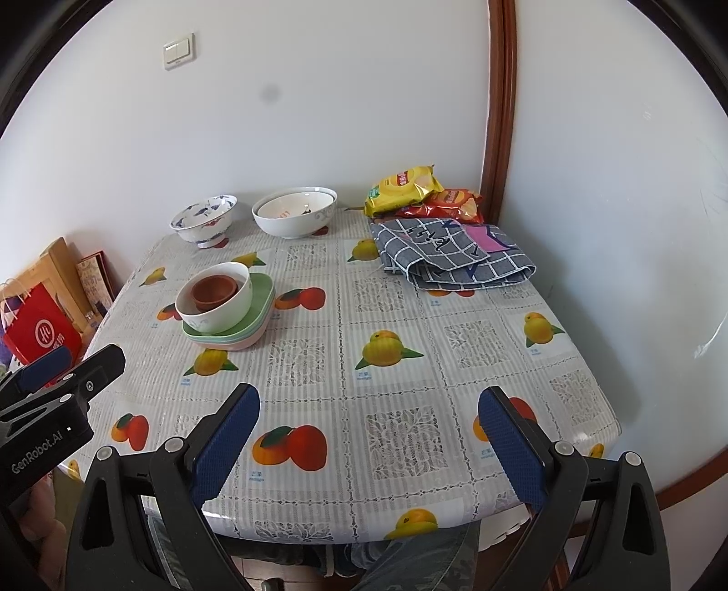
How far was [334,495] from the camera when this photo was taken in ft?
0.756

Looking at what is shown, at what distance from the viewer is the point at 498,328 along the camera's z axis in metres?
0.386

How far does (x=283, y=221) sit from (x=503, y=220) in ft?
1.943

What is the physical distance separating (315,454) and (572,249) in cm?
59.3

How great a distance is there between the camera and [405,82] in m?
0.514

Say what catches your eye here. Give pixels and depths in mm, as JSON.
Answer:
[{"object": "folded checked cloth", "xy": [448, 254], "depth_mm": 477}]

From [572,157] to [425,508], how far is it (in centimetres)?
64.1

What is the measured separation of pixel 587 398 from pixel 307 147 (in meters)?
0.761

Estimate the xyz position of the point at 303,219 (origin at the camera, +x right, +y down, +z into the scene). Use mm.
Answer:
(-131, -180, 523)

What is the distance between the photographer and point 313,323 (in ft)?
1.314

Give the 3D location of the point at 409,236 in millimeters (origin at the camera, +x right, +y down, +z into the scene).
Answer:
(74, -139, 508)

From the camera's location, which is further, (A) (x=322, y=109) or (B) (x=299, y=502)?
(A) (x=322, y=109)

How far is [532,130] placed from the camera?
484 mm

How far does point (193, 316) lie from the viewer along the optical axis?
0.309m

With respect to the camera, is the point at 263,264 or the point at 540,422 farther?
the point at 263,264

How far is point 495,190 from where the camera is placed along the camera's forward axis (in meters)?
0.687

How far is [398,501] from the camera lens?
225mm

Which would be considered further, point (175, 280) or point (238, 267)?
point (175, 280)
